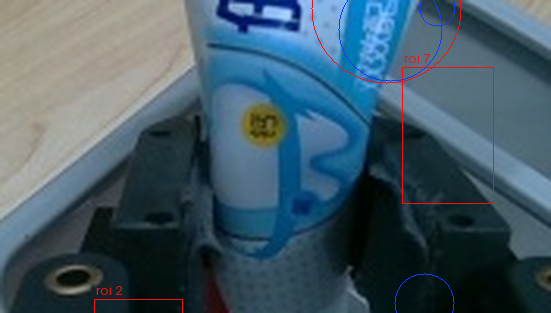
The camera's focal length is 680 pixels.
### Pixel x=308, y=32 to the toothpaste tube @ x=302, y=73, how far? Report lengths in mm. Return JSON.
{"estimate_mm": 4}

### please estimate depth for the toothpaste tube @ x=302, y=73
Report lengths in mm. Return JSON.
{"estimate_mm": 75}

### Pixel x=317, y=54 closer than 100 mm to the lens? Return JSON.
{"estimate": true}

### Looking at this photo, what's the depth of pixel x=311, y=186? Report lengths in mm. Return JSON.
{"estimate_mm": 81}

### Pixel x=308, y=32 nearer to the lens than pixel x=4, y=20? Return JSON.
{"estimate": true}

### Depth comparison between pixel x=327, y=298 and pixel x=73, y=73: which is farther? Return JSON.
{"estimate": "pixel x=73, y=73"}

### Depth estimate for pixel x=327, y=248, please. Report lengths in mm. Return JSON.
{"estimate_mm": 86}

